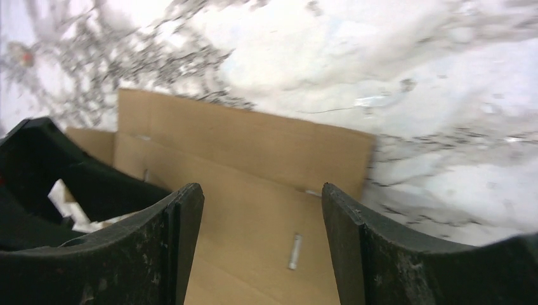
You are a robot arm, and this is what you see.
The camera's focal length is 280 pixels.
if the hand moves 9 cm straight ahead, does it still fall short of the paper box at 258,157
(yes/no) No.
